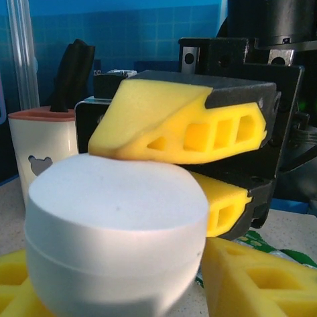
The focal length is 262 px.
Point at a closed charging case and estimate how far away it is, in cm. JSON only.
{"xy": [114, 223], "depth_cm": 4.4}
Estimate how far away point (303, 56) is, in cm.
19.5
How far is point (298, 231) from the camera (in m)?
0.466
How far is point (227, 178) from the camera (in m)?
0.123
